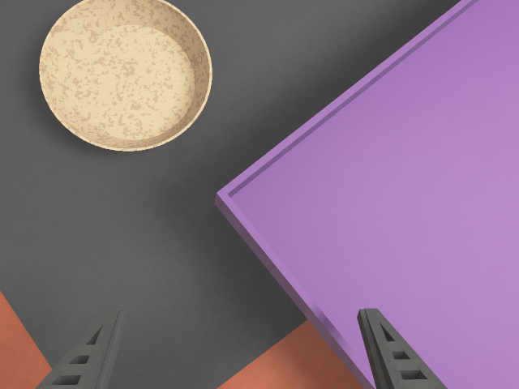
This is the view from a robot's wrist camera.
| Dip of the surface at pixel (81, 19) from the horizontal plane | 62 deg |
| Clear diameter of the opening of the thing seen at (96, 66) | 6.7 cm |
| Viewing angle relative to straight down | 10 deg |
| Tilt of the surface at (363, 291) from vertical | 90 deg |
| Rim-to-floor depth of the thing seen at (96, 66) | 1.2 cm |
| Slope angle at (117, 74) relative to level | 0 deg |
